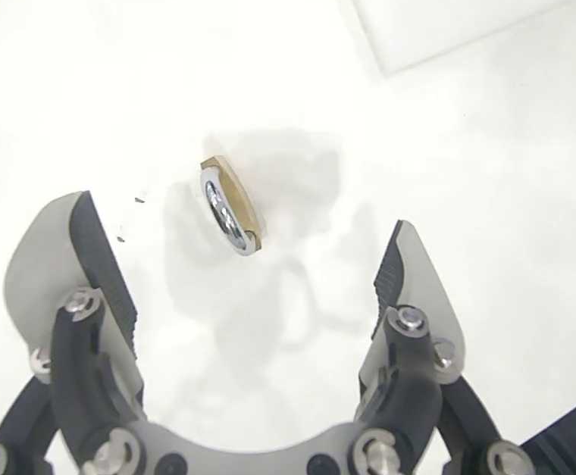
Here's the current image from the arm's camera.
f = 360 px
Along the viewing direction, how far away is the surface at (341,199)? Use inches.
7.4 in
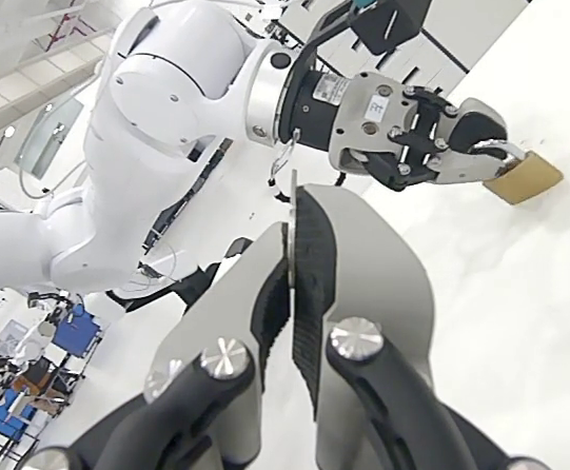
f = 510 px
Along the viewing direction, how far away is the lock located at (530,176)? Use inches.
14.2 in
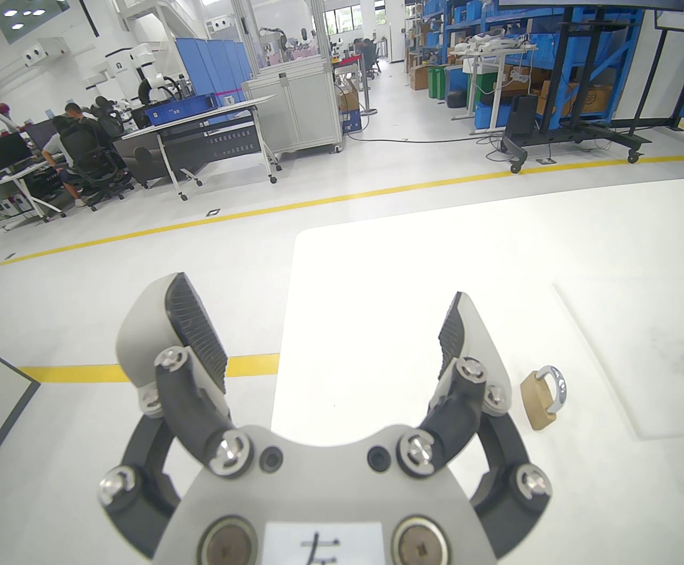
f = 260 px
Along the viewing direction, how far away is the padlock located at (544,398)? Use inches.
8.6 in
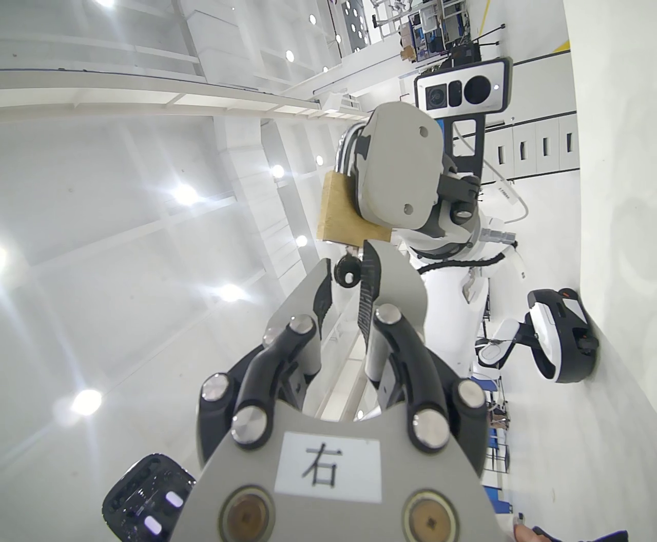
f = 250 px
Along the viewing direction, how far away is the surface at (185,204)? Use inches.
138.0 in
